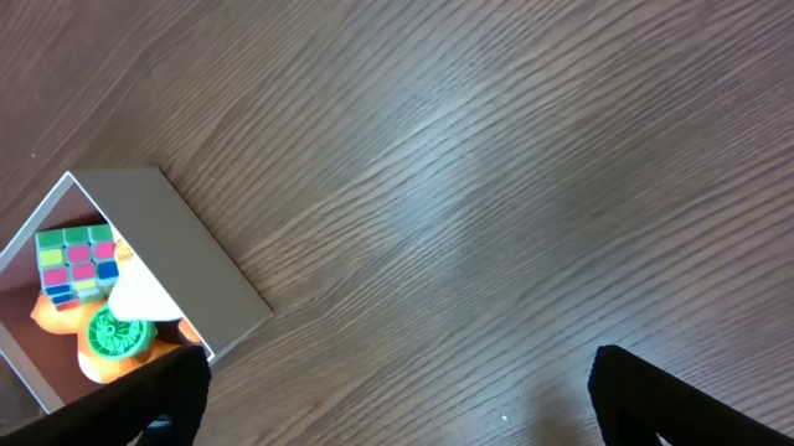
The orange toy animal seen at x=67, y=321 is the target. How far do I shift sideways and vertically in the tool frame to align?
0.313 metres left, 0.174 metres down
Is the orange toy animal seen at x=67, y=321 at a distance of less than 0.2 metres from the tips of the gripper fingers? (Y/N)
N
